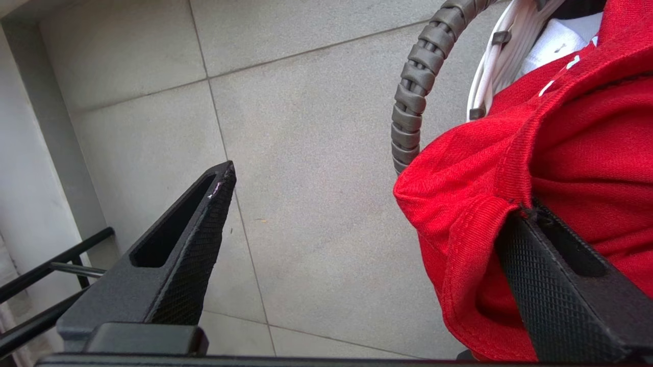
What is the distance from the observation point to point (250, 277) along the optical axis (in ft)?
2.631

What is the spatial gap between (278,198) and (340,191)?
14.4 centimetres

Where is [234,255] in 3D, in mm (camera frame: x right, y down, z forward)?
(-221, 168, 804)

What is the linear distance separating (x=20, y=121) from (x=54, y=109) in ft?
0.261

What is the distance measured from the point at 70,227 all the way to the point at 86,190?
115mm

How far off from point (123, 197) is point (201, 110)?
421 millimetres

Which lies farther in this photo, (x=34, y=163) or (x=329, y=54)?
(x=34, y=163)

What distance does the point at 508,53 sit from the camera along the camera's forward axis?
171 millimetres

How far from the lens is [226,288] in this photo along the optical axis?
2.811 feet

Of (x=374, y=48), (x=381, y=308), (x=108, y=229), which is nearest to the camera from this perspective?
(x=374, y=48)

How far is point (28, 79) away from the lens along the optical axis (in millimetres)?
872

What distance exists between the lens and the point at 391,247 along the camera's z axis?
609 millimetres

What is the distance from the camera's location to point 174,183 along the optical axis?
82.4 cm

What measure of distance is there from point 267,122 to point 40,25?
69.4cm

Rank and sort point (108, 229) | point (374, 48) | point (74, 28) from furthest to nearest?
point (108, 229)
point (74, 28)
point (374, 48)

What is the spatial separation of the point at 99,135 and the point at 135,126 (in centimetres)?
16.1

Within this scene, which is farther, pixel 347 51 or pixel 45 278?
pixel 45 278

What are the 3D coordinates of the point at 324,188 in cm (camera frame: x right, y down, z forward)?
(-0.4, 0.7, 63.6)

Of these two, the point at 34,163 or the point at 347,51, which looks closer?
the point at 347,51

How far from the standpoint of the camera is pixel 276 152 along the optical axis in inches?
26.04

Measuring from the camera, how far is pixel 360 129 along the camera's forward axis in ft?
1.872

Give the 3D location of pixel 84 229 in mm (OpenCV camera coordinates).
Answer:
(-726, 133, 1002)

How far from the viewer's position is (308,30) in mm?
561
